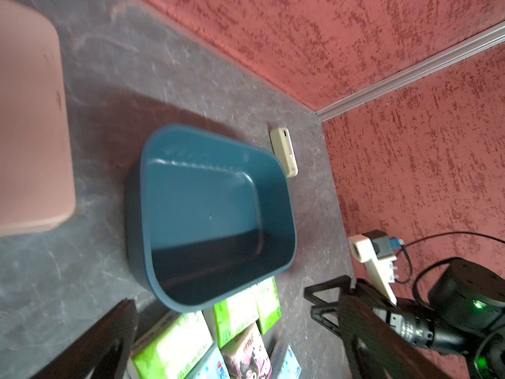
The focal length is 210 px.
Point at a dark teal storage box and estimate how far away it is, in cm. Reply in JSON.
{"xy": [212, 237], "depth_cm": 29.1}
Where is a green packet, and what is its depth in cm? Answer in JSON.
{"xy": [264, 290], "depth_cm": 31.3}
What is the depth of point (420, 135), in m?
0.644
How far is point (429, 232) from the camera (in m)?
0.636
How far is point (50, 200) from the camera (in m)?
0.155
